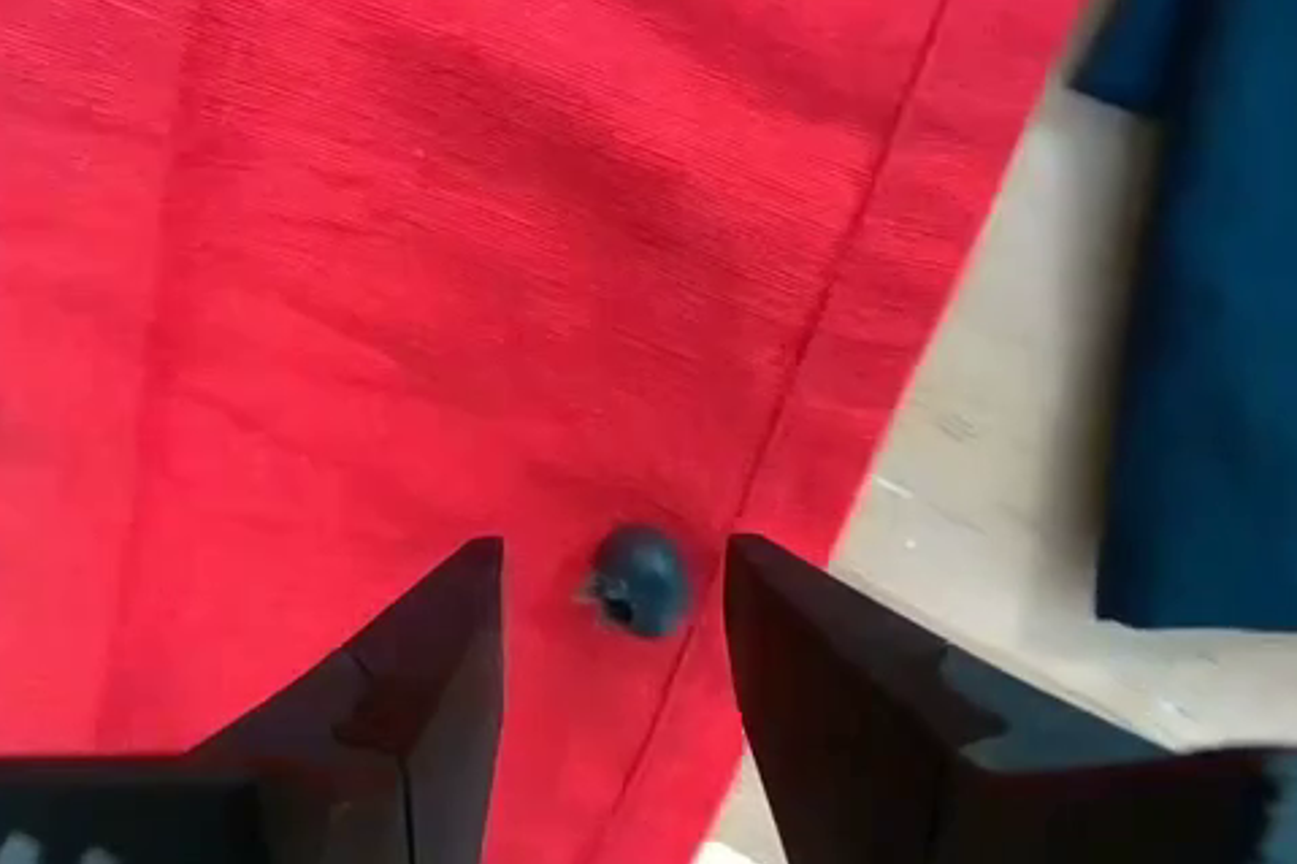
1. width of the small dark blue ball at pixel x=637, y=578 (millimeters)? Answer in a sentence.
Width-wise, the small dark blue ball at pixel x=637, y=578 comes in at 15mm.
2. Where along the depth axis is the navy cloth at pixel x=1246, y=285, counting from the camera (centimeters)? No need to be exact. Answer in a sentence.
The distance from the camera to the navy cloth at pixel x=1246, y=285 is 10cm.
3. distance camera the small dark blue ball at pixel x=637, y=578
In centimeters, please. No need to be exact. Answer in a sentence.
The camera is separated from the small dark blue ball at pixel x=637, y=578 by 12cm.
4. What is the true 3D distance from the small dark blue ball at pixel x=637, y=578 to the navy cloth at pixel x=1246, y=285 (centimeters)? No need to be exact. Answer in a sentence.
distance from the small dark blue ball at pixel x=637, y=578 to the navy cloth at pixel x=1246, y=285 is roughly 8cm
